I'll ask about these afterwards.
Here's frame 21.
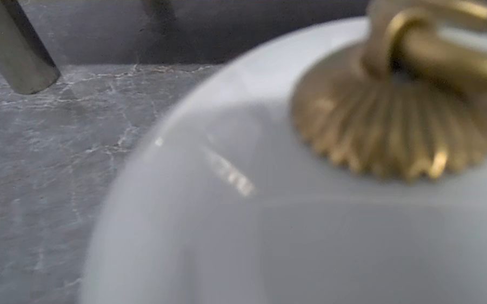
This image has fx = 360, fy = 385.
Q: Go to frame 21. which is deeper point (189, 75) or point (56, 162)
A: point (189, 75)
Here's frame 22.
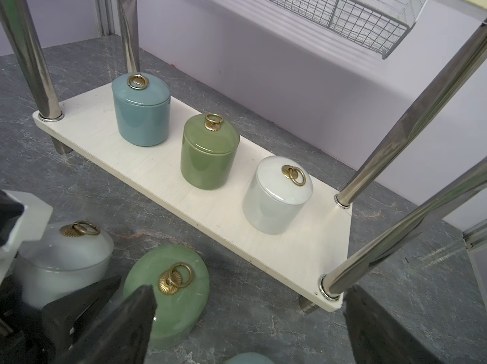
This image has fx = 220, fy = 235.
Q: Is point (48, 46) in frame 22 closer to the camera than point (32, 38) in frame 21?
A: No.
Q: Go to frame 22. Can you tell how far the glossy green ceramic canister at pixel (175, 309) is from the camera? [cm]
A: 20.9
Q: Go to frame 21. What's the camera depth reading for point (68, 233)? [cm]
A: 15.3
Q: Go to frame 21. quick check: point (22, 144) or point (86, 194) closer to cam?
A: point (86, 194)
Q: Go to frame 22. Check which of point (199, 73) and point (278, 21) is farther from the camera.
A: point (199, 73)
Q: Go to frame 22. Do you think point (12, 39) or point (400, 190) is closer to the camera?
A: point (12, 39)
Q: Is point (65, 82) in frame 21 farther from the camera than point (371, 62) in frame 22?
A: No.
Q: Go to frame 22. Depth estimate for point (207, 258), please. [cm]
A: 33.9
